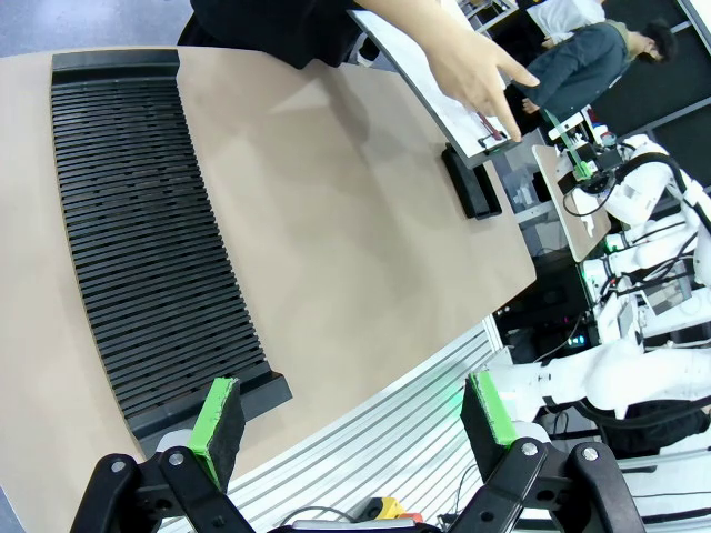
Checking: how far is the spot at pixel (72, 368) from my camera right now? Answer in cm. 31.9 cm
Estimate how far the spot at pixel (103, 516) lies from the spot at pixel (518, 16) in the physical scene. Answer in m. 3.450 m
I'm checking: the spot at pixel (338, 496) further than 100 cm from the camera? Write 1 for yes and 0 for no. 0
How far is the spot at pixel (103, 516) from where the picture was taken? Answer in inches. 2.8 in
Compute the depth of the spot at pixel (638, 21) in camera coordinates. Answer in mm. 2649 mm
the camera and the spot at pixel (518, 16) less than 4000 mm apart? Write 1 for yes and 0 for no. 1
